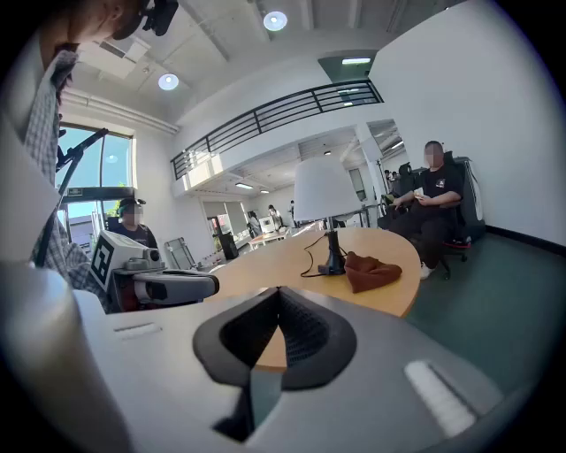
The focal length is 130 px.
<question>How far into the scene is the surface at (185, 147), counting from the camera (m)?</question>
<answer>3.255 metres</answer>
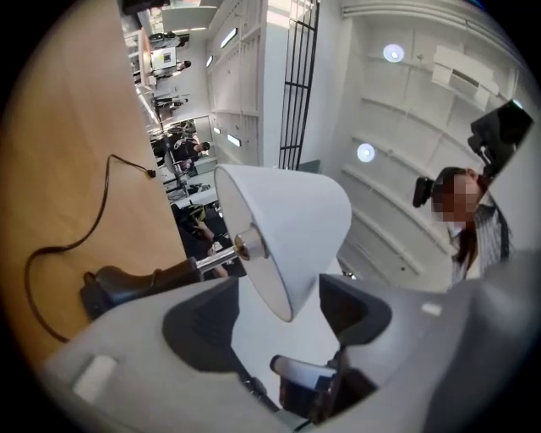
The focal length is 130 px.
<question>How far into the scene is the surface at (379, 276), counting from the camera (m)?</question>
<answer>4.111 metres</answer>
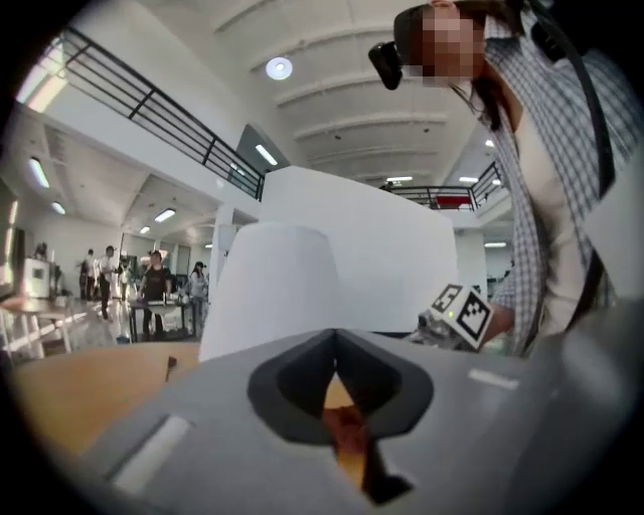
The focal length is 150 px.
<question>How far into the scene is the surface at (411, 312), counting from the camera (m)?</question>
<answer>2.089 metres</answer>
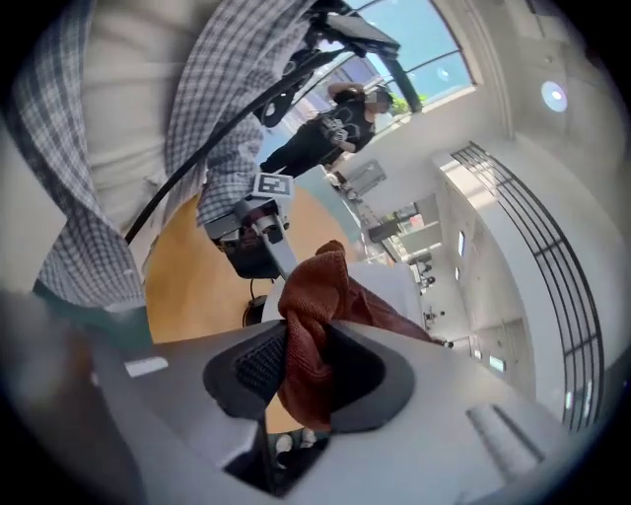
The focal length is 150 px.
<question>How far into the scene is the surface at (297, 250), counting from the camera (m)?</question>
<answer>0.572 metres</answer>
